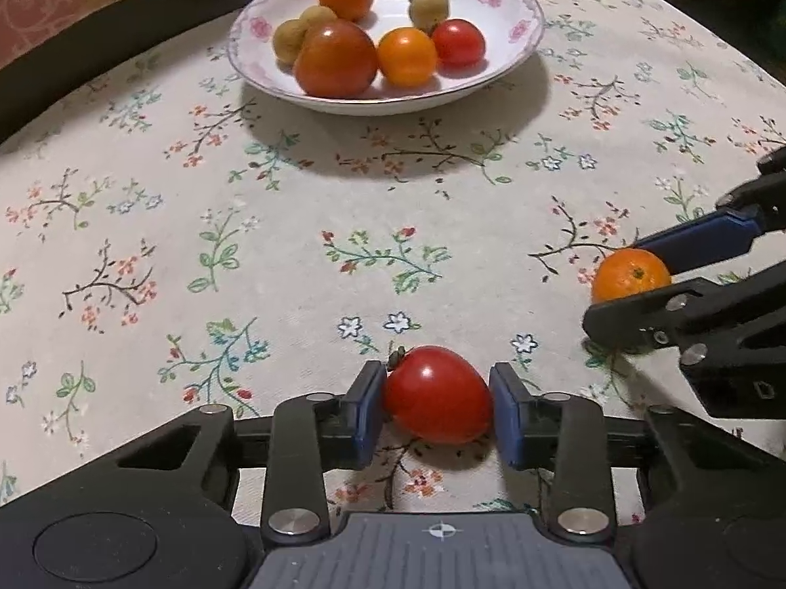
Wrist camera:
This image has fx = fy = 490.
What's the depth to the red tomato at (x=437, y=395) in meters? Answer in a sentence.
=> That's 0.136 m.
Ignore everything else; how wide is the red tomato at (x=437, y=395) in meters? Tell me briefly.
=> Maybe 0.034 m.
